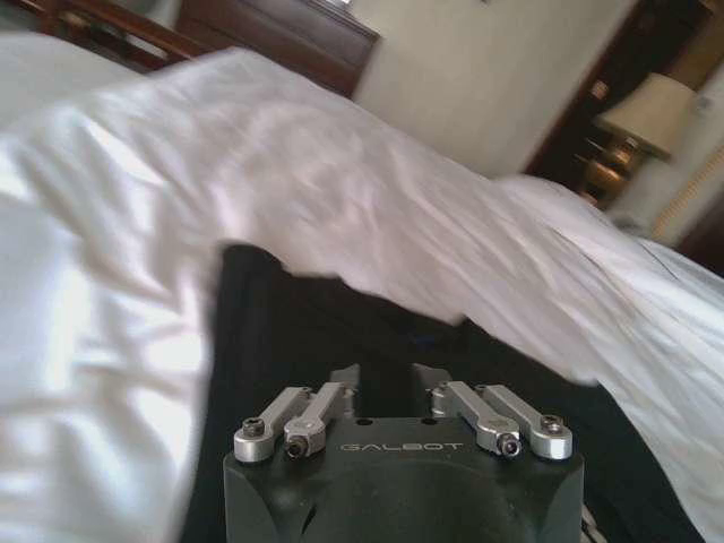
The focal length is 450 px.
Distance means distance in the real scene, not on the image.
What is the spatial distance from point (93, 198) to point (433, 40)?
3321 millimetres

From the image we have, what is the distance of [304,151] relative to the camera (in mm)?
772

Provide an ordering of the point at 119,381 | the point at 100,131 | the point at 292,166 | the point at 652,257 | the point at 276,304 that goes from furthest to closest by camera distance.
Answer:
the point at 652,257 > the point at 292,166 > the point at 100,131 > the point at 276,304 > the point at 119,381

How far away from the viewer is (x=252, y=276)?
0.387 m

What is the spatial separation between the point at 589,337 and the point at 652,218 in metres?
2.054

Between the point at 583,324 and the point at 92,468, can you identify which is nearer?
the point at 92,468

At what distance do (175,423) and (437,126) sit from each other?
11.622 feet

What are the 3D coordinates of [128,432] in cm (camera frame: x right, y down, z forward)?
(-12.4, 8.1, 23.3)

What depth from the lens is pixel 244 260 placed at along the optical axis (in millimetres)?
402

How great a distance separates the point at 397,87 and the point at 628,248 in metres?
2.593

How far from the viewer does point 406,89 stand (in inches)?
131.28

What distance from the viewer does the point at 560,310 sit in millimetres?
724

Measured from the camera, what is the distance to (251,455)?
120 mm

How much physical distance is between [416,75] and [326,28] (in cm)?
86.8

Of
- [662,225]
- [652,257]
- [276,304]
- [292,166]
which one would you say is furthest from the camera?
[662,225]

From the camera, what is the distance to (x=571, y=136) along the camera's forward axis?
3434mm

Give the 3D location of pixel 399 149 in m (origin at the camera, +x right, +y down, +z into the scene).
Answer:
(0.095, -0.336, 1.173)

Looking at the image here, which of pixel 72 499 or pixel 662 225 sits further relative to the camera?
pixel 662 225

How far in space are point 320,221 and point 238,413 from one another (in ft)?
1.023

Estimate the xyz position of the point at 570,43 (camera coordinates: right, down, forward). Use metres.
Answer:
(1.521, -1.723, 3.257)

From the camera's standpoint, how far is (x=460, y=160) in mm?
3629

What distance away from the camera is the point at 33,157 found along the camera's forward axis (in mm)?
378

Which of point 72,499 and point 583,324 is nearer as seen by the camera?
point 72,499
